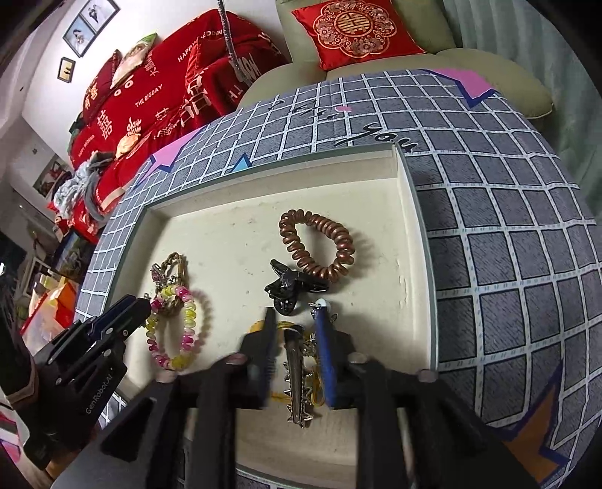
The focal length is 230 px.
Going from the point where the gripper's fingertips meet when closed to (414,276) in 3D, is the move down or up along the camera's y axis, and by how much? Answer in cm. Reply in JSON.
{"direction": "up", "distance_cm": 2.5}

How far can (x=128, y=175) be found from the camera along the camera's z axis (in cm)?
105.6

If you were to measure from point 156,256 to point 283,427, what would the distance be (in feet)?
0.744

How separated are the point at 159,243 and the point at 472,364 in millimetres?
319

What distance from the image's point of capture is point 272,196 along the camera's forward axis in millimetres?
206

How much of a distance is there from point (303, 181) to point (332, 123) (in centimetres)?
11.0

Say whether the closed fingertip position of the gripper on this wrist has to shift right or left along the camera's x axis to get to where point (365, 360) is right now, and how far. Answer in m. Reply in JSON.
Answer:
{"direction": "right", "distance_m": 0.024}

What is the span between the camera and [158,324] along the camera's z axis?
0.613 feet

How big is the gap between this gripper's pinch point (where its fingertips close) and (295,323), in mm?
14

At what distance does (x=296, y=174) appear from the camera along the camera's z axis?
18.5 centimetres

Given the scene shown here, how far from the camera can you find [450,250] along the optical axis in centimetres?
12.8

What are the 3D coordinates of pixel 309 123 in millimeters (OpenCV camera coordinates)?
(18, -166, 254)

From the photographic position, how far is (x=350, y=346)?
3.41 inches

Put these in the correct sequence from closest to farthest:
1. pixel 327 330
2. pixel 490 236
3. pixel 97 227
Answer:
pixel 327 330 → pixel 490 236 → pixel 97 227

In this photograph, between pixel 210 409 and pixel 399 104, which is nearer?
pixel 210 409

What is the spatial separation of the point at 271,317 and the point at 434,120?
10.10 inches

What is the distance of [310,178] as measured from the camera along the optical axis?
18.5 centimetres

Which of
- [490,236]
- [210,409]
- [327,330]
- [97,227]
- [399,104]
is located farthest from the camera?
[97,227]

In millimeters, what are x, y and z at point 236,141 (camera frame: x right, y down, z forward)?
(-84, -168, 299)

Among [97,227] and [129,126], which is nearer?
[129,126]

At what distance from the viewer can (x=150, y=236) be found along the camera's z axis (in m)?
0.254

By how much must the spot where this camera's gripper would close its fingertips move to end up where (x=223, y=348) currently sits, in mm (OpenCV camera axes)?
(-53, 29, 24)

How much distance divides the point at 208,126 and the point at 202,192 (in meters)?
0.284

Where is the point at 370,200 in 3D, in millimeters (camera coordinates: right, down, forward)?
(57, -43, 167)

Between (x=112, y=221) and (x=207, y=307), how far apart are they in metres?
0.404

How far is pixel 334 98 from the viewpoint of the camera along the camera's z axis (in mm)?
269

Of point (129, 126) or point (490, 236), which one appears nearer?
point (490, 236)
